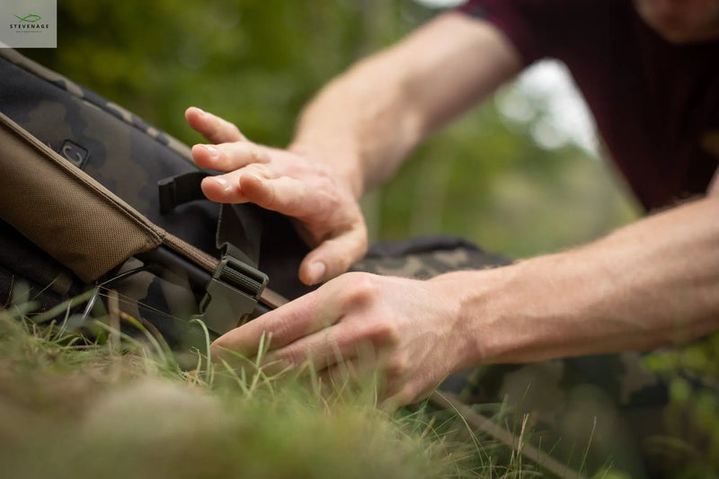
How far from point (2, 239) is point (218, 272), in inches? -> 5.3 in
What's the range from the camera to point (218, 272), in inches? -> 19.0 in
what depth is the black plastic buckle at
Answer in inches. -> 19.0 in
